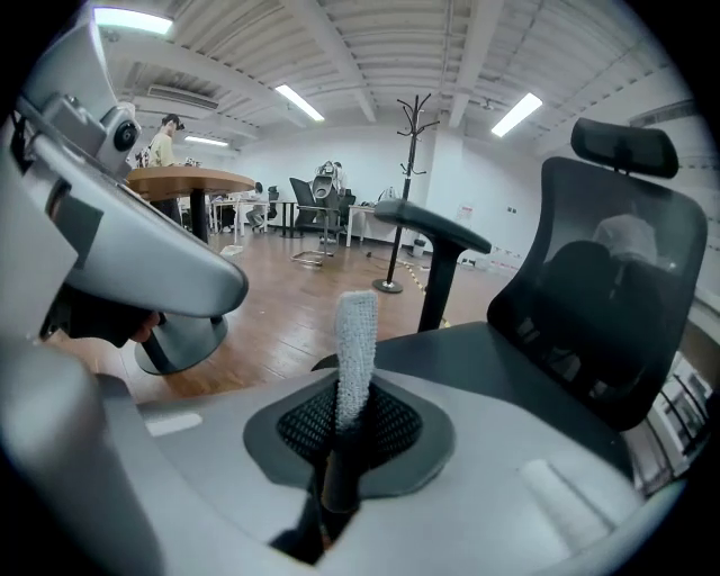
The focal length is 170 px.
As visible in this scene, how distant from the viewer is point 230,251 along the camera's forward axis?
2.167 meters

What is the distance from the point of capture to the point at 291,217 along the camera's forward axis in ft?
10.922

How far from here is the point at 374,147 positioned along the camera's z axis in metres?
2.926

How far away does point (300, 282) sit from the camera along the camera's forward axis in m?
1.506

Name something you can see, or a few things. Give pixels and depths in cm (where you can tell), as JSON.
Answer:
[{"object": "cloth", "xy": [357, 339], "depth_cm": 9.0}, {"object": "seat", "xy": [485, 360], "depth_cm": 22.7}, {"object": "coat rack", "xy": [410, 145]}]

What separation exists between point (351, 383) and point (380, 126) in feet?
13.917

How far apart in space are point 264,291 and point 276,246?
5.362 feet

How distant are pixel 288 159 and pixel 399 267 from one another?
3.788 m

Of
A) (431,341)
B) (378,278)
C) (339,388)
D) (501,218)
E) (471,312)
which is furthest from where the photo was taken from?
(501,218)

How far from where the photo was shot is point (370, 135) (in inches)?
112.05

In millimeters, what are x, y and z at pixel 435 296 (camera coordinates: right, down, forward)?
(142, 22, 290)

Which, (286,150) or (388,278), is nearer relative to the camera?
(388,278)

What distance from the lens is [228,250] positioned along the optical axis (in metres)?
2.205

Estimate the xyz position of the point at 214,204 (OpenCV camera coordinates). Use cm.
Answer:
(-357.2, -200.5, 328.6)

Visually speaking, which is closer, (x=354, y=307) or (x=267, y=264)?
(x=354, y=307)

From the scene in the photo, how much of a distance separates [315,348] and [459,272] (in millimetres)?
2629

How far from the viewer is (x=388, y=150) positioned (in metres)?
2.872

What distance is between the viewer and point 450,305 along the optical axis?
56.62 inches
